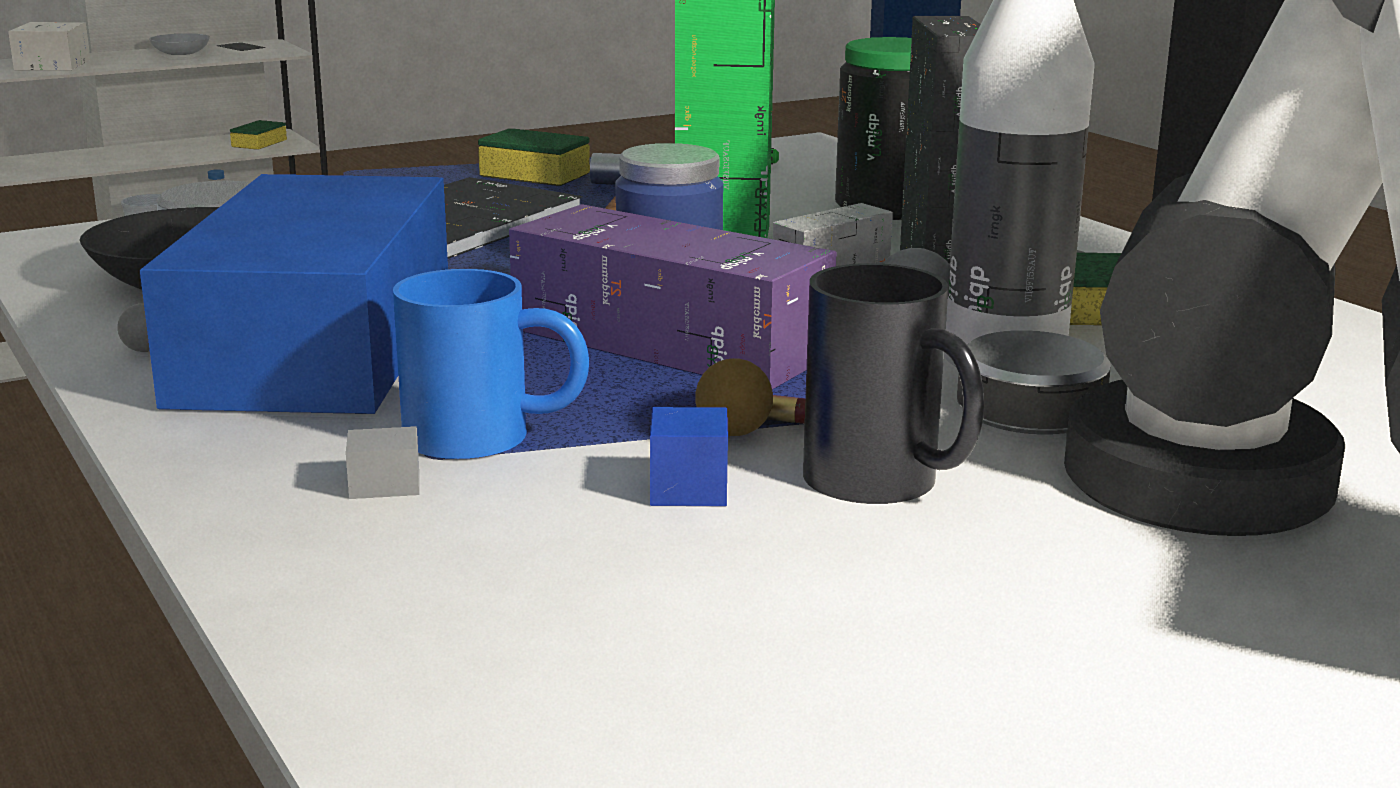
sensor-to-sponge at pixel [534, 156] distance	141.4 cm
the box at pixel [291, 294] depth estimate	88.8 cm
depth of the block at pixel [688, 456]	79.5 cm
